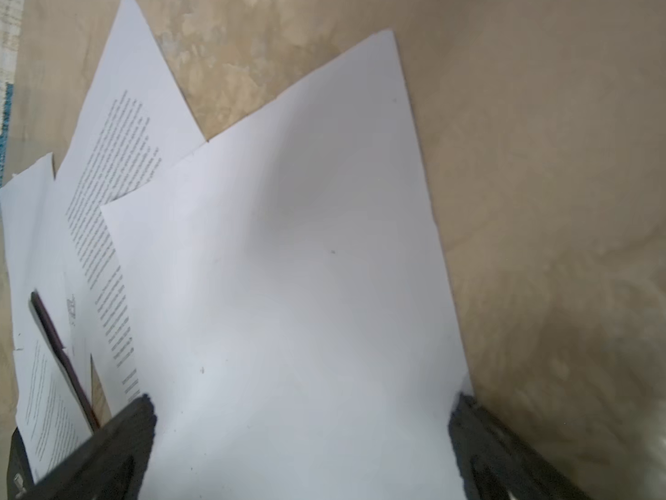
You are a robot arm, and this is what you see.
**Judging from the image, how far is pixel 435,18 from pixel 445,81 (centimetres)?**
Approximately 1.8cm

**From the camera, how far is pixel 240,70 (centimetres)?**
Approximately 13.6cm

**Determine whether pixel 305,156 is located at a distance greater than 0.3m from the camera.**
No

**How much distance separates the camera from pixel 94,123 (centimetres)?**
Approximately 21.2cm

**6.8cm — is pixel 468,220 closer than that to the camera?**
No

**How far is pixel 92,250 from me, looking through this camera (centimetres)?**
Approximately 22.9cm

